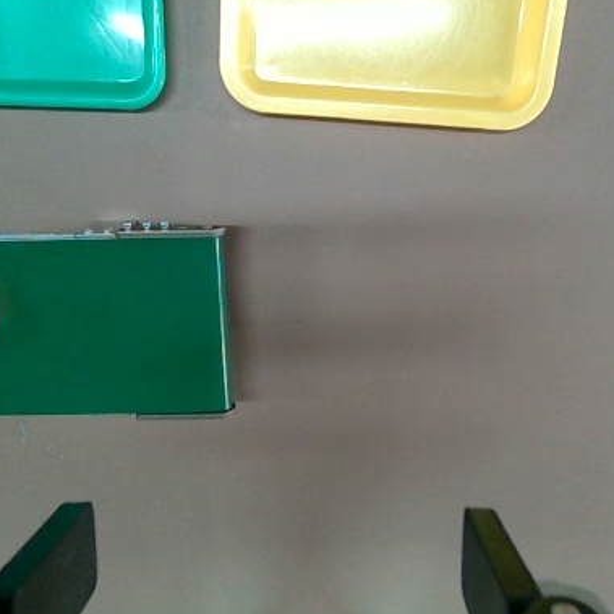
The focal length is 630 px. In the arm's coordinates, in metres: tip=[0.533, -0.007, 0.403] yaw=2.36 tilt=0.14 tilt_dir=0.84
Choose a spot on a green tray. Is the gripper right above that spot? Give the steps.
Green tray: pixel (107, 323)
Where the gripper would land: (306, 246)
Gap right in the image ≈ -0.159 m
Gap up in the image ≈ -0.048 m
Image right, in the arm's axes = (cos(yaw), sin(yaw)) = (cos(2.36), sin(2.36)) = (-0.710, 0.704)
Image up, in the arm's axes = (-sin(yaw), cos(yaw)) = (-0.704, -0.710)
Move = gap right × image right + gap up × image up = -0.159 × (-0.710, 0.704) + (-0.048) × (-0.704, -0.710) = (0.147, -0.078) m
New position = tip + move = (0.533, -0.007) + (0.147, -0.078) = (0.680, -0.085) m
Length of the move = √(0.147² + (-0.078)²) = 0.166 m
Lined up (within 0.02 m)? 0.166 ≥ 0.02, so no
